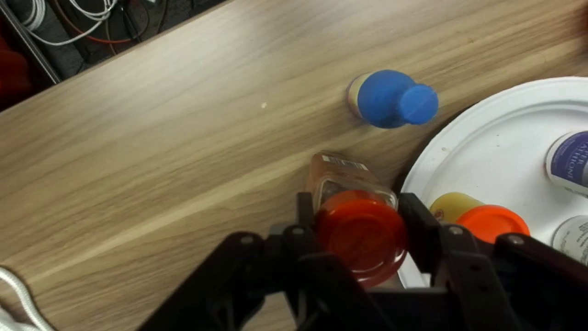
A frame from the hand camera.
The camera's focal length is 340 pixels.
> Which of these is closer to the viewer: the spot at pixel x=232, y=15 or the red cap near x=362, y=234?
red cap near x=362, y=234
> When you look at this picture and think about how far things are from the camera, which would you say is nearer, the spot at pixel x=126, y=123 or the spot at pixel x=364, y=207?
spot at pixel x=364, y=207
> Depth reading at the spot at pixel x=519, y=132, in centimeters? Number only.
25.2
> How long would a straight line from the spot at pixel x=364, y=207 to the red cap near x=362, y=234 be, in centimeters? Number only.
1.2
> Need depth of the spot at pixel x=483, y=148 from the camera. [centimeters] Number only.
25.6
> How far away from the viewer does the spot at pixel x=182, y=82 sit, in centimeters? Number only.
24.6
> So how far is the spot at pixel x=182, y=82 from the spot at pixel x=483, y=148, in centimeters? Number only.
23.1
